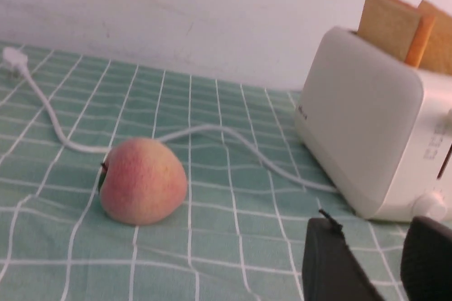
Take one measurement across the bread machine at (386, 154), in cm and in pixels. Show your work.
True span ≈ 15.9 cm
Opposite edges: (363, 217), (418, 69)
Apparent span = √((418 - 363)² + (217 - 69)²) = 158 px
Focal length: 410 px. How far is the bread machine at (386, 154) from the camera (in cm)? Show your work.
Depth = focal length · true span / apparent span = 410 · 15.9 / 158 = 41.3 cm
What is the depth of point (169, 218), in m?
0.380
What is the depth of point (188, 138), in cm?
52.6
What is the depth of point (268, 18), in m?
0.713
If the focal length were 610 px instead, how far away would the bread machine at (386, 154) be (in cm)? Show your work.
Depth = focal length · true span / apparent span = 610 · 15.9 / 158 = 61.4 cm
